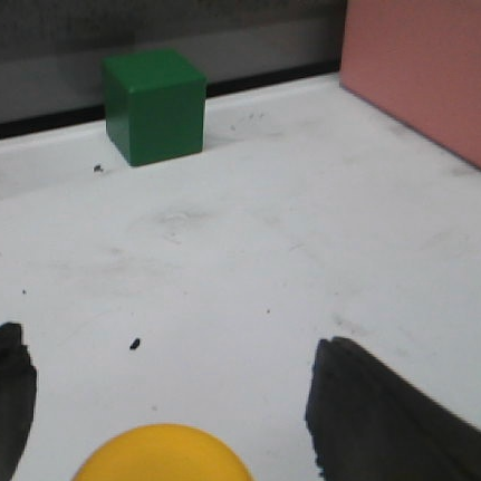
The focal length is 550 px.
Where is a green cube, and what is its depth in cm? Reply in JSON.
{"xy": [155, 92], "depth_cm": 30.7}
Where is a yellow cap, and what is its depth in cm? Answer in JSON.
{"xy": [161, 479], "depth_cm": 10.2}
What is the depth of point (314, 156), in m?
0.344
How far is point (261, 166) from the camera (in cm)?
33.5
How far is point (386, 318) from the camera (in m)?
0.238
